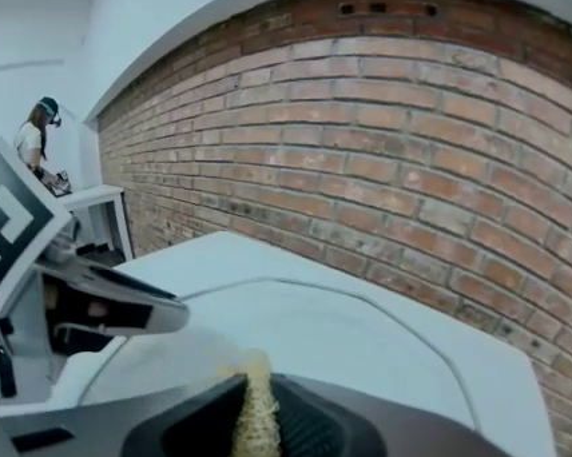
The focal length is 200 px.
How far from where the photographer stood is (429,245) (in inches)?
16.19

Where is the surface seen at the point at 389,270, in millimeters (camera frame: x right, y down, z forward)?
(255, 94, 466)

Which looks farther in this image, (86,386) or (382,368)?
(382,368)

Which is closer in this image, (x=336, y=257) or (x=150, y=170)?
(x=336, y=257)

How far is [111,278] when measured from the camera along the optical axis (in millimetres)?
146

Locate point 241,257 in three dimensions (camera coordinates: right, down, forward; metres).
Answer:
(-0.099, 0.062, 0.435)

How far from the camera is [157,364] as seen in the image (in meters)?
0.168

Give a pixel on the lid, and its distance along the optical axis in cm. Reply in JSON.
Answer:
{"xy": [328, 314], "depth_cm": 29.3}

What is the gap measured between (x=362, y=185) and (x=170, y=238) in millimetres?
968

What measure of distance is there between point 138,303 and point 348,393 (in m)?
0.139

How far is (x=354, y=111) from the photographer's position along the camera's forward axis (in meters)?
0.447

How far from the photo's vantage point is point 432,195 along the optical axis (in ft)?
1.298

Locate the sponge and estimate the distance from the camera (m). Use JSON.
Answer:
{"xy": [249, 444], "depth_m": 0.062}

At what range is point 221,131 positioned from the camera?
660mm

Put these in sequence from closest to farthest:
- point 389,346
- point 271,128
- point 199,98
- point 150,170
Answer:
point 389,346 → point 271,128 → point 199,98 → point 150,170

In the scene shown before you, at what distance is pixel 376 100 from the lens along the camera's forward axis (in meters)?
0.418

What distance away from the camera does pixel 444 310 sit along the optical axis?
402 mm

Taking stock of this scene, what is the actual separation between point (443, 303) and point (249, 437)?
524 millimetres

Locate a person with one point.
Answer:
[39,134]

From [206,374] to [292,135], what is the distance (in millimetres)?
557
